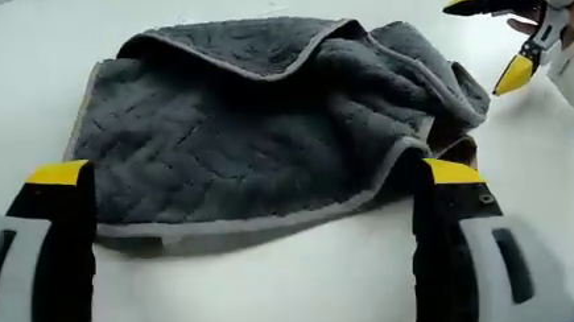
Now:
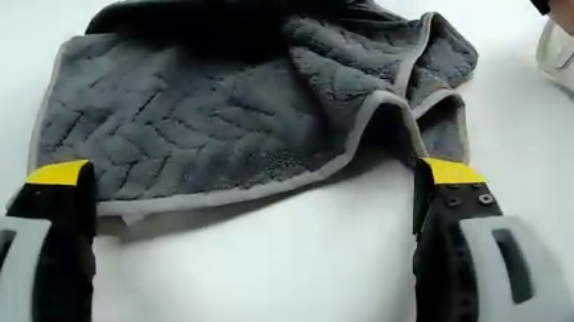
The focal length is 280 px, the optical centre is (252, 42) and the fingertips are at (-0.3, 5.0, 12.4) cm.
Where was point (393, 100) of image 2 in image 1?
[417, 145]
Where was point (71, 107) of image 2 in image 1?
[108, 130]
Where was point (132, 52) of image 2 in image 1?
[166, 80]
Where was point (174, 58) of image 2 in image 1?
[210, 91]
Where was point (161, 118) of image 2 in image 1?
[202, 148]
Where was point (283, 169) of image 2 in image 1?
[314, 200]
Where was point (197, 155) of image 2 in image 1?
[237, 184]
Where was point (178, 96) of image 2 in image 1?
[218, 129]
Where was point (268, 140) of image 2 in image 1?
[302, 174]
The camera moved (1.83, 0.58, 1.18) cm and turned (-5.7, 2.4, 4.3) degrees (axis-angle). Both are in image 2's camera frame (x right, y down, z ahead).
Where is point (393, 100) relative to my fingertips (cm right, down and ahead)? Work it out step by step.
Same point in image 1: (417, 145)
Lens distortion: too large to triangulate
Estimated depth ~ 11.6 cm
Right of the camera ~ 6.6 cm
Down from the camera ~ 2.7 cm
From the fingertips = (right, down, depth) - fingertips = (6.6, 2.7, 11.6) - (-0.3, 5.0, 12.4) = (6.9, -2.3, -0.8) cm
Would the fingertips close on that exact spot? no
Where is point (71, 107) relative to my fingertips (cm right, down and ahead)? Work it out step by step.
Same point in image 1: (108, 130)
Lens distortion: too large to triangulate
Estimated depth ~ 14.9 cm
Right of the camera ~ -11.6 cm
Down from the camera ~ 4.2 cm
From the fingertips = (right, down, depth) - fingertips = (-11.6, 4.2, 14.9) - (-0.3, 5.0, 12.4) = (-11.3, -0.8, 2.5) cm
Would the fingertips close on that exact spot? no
